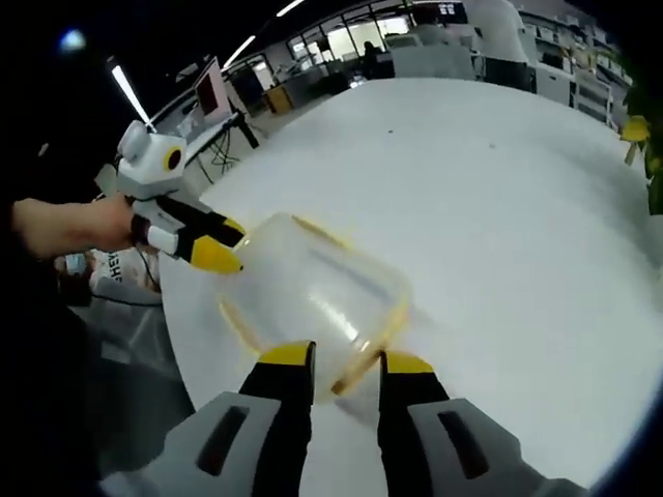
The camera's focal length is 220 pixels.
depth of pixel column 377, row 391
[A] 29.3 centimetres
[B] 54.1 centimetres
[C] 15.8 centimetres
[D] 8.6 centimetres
C
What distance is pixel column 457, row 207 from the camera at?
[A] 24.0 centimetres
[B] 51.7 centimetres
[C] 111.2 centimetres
A
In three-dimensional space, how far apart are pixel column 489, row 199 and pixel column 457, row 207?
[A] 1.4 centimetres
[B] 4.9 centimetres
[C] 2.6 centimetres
B
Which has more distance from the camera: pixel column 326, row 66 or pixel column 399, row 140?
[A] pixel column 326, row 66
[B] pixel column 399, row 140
A
